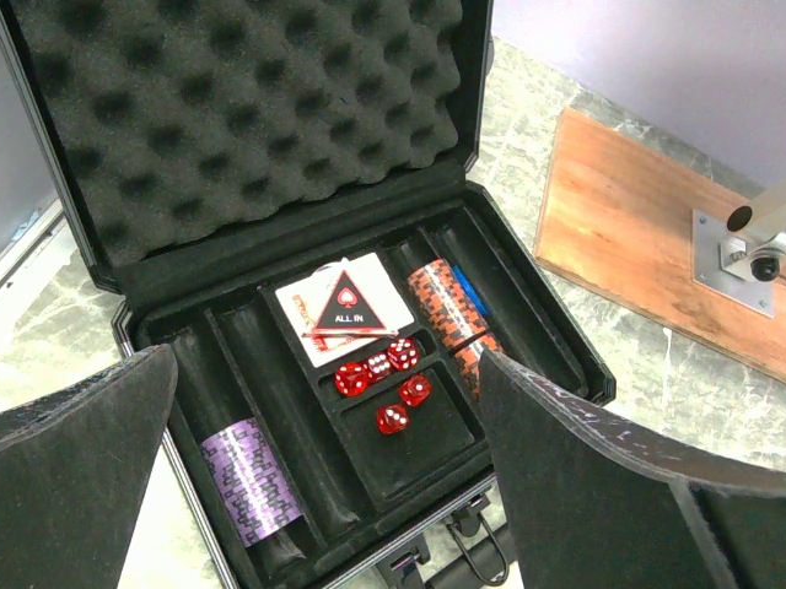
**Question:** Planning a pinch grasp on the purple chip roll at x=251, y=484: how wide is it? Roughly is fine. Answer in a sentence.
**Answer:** The width of the purple chip roll at x=251, y=484 is 4 cm.

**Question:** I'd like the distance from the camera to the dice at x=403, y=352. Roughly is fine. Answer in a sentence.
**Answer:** Relative to the camera, the dice at x=403, y=352 sits at a depth of 40 cm.

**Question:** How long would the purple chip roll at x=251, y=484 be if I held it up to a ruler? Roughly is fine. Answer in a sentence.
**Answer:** A ruler laid along the purple chip roll at x=251, y=484 would read about 7 cm.

